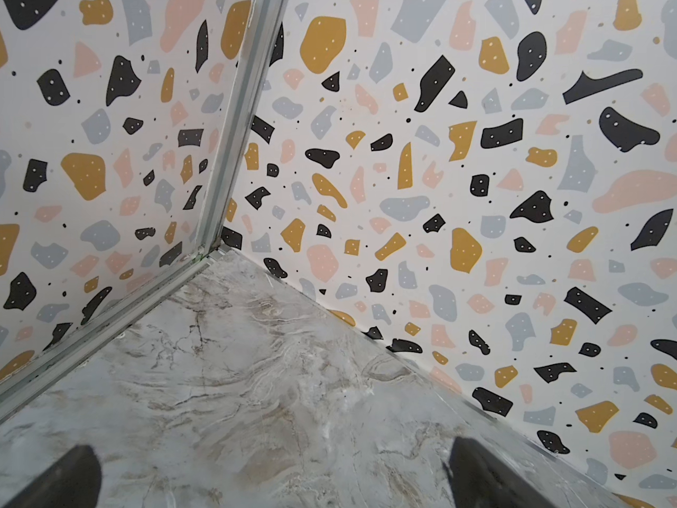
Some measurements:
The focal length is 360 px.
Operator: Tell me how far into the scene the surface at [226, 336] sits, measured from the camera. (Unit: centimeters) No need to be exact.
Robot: 45 cm.
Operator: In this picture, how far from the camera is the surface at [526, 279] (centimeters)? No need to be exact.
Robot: 53 cm.
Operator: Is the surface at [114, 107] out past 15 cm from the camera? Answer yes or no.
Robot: Yes.
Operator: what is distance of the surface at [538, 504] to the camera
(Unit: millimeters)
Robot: 76 mm.
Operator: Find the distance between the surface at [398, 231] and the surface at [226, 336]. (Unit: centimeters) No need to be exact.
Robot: 28 cm.
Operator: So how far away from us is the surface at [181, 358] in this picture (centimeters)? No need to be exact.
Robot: 40 cm.
